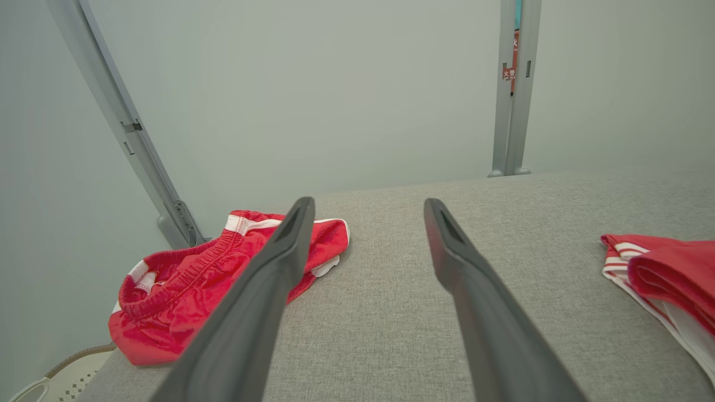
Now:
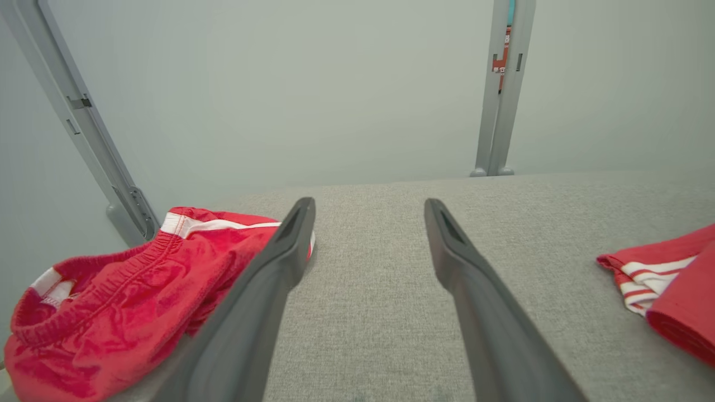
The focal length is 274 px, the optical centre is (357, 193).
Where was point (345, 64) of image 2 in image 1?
[365, 81]
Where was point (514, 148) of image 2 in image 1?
[529, 149]
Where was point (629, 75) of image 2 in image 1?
[638, 73]
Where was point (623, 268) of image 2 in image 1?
[616, 246]
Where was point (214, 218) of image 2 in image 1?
[266, 218]
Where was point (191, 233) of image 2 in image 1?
[248, 231]
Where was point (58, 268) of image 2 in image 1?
[147, 261]
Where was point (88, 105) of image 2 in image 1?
[139, 128]
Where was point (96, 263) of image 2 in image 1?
[176, 257]
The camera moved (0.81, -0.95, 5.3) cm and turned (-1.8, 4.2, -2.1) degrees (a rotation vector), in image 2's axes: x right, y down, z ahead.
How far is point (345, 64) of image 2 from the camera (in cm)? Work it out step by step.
Match in image 1: (365, 81)
Lens distortion: small
With the camera's turn undone = (365, 81) rotated by (1.8, -4.2, 2.1) degrees = (349, 71)
Disparity in y = 71 − 64 = 7 px, too small to triangulate
Depth ≈ 58.3 cm
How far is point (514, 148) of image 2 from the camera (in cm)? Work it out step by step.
Match in image 1: (529, 149)
Lens distortion: small
With the camera's turn undone = (529, 149) rotated by (1.8, -4.2, 2.1) degrees = (505, 148)
Disparity in x = 505 − 514 = -9 px, too small to triangulate
Depth ≈ 65.5 cm
